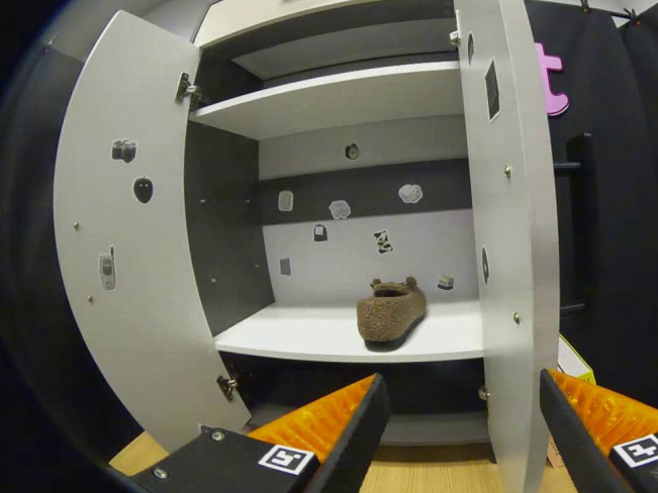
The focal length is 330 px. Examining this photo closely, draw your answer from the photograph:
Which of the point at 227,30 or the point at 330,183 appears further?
the point at 330,183

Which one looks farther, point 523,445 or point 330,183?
point 330,183

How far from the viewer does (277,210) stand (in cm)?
77.8

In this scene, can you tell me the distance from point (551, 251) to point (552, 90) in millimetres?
950

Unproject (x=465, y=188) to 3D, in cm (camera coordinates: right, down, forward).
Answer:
(29.0, -14.4, 63.9)

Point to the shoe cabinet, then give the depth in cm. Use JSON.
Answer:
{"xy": [354, 106], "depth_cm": 54.6}

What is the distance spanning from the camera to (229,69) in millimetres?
592

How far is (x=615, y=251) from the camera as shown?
0.663 meters

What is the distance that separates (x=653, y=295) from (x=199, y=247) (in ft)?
4.030

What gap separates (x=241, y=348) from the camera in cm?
52.3

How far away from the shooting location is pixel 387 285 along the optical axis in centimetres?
56.1

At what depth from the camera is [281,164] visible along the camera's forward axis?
29.93 inches

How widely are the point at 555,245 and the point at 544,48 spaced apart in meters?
1.062

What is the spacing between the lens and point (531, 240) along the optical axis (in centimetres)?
12.9

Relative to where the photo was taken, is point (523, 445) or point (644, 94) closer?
point (523, 445)

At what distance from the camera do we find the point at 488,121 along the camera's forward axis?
0.651 feet

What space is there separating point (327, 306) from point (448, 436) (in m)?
0.400

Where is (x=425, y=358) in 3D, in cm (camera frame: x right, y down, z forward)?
(12.3, 18.1, 41.7)
